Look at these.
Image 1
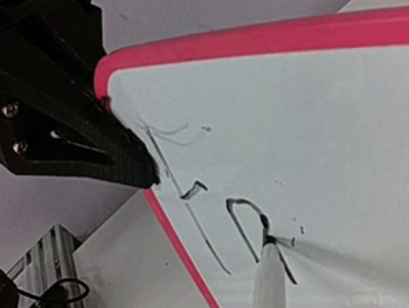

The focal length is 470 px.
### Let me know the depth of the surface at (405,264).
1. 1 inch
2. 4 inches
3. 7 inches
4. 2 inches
2.

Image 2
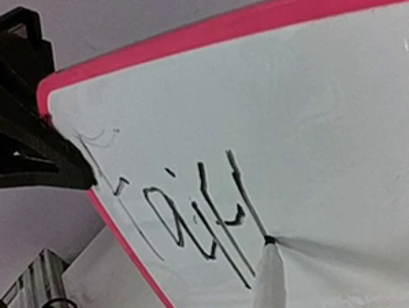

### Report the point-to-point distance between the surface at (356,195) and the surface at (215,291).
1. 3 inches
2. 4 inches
2.

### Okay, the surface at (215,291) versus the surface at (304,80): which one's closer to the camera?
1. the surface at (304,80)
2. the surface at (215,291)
1.

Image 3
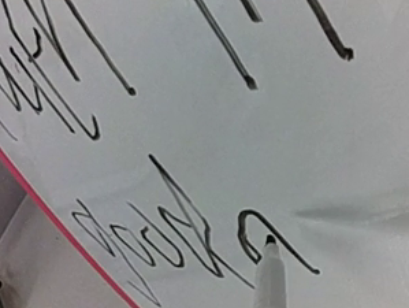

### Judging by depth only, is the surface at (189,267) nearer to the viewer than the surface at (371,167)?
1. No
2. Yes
1.

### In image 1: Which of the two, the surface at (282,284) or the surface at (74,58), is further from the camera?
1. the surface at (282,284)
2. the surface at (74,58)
2.

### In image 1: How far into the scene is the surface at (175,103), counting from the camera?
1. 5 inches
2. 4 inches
1.

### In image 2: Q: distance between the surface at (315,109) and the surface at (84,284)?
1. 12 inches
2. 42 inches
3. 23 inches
3.

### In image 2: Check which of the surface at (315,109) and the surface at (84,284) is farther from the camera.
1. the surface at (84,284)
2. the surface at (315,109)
1.

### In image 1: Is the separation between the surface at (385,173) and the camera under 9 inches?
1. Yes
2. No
1.

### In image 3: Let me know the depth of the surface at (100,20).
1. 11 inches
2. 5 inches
2.

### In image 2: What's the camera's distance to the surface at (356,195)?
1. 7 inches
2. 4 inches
2.

